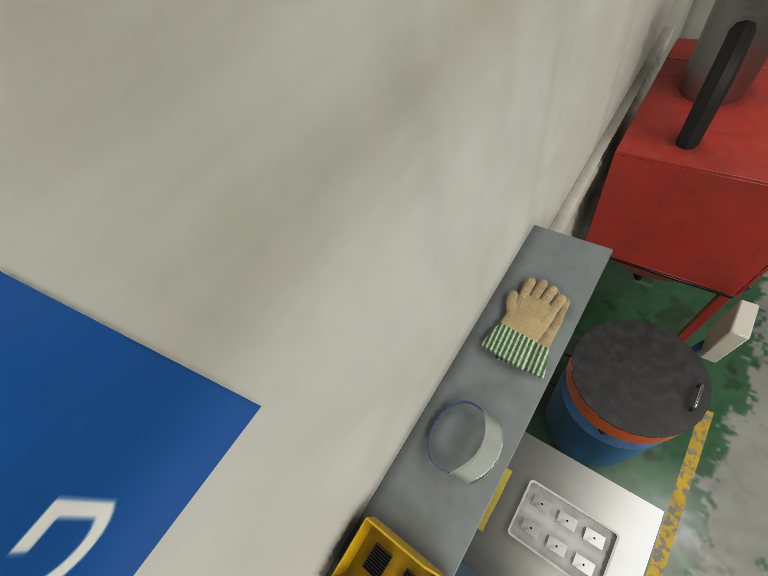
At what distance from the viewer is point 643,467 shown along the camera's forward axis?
206.8 cm

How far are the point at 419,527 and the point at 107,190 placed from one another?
85.6cm

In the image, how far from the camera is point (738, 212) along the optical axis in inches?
52.74

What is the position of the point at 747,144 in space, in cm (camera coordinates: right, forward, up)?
(124.0, 130.2, 48.9)

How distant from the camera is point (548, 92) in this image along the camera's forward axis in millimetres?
765

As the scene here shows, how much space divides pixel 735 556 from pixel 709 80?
212.1 centimetres

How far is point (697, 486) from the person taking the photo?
77.73 inches

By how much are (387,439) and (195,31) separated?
2.456 ft

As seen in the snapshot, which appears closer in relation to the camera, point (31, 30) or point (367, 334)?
point (31, 30)

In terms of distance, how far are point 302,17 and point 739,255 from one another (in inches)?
73.34

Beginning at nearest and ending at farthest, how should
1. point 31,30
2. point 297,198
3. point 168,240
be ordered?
point 31,30
point 168,240
point 297,198

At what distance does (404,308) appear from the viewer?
0.601 m

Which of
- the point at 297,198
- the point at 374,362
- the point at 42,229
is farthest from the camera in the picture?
the point at 374,362

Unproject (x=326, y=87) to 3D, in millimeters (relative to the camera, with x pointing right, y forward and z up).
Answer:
(-46, 304, 160)

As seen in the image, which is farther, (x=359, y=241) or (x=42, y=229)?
(x=359, y=241)

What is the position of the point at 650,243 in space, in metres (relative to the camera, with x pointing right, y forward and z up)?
(1.158, 1.658, 0.193)

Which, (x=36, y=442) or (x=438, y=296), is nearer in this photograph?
(x=36, y=442)

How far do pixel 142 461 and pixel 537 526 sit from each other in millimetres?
1453

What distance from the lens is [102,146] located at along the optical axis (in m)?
0.199

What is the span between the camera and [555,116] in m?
0.875

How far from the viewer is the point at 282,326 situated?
0.375m

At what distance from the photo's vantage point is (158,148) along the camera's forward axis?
8.71 inches

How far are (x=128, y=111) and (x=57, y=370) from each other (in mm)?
153
